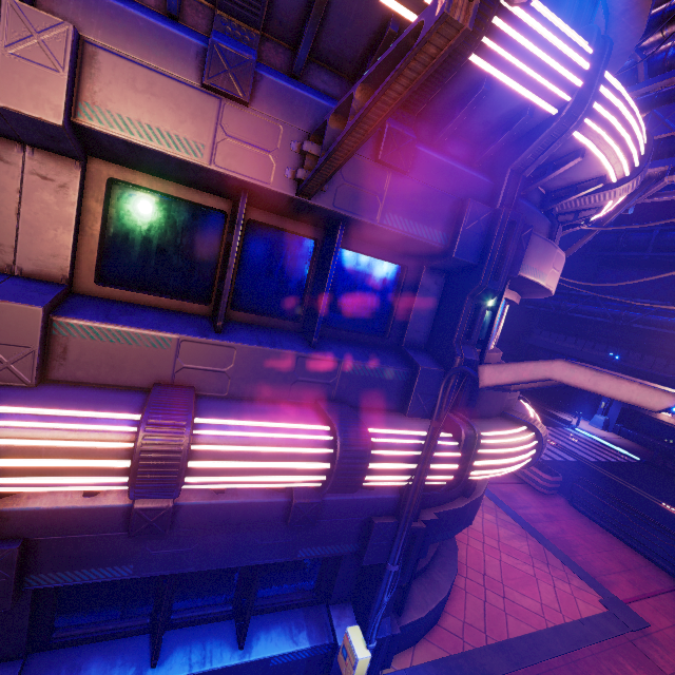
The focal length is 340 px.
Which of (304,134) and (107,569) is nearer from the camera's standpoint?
(304,134)

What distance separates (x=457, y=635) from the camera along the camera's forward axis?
6.85 metres

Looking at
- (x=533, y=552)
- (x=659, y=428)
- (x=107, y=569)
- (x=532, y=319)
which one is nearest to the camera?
(x=107, y=569)

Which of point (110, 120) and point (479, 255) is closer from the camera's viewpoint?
point (110, 120)

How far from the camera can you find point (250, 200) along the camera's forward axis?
385cm

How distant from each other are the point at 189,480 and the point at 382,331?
3.30 meters

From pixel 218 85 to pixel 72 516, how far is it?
14.9 feet

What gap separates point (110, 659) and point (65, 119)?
6.36m

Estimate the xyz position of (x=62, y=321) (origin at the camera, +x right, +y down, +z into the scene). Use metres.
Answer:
(-2.57, -0.15, 3.15)

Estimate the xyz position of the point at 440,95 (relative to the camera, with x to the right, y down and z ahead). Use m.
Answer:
(1.15, -2.71, 3.78)

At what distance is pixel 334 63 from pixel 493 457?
204 inches

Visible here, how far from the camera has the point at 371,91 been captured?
241cm

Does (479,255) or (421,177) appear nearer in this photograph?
(421,177)

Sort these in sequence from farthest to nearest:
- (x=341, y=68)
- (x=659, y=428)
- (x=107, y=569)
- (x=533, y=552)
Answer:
(x=659, y=428)
(x=533, y=552)
(x=107, y=569)
(x=341, y=68)

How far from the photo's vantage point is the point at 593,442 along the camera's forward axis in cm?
2378

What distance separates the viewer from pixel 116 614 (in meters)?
4.78

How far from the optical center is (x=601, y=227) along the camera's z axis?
9609mm

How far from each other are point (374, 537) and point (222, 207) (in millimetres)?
5029

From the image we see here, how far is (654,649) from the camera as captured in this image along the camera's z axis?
25.3 ft

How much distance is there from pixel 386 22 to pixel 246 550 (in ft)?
20.0

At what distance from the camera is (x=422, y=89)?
143 inches

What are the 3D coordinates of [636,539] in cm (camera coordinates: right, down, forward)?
(1015, 685, 1145)

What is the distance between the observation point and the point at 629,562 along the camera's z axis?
10.7 metres
